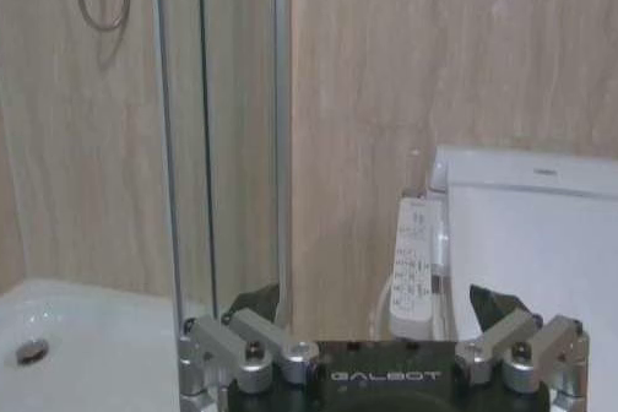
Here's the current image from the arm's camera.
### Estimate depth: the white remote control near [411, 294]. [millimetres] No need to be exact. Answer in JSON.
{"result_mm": 640}

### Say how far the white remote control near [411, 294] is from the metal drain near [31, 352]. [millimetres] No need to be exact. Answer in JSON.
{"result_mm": 1082}

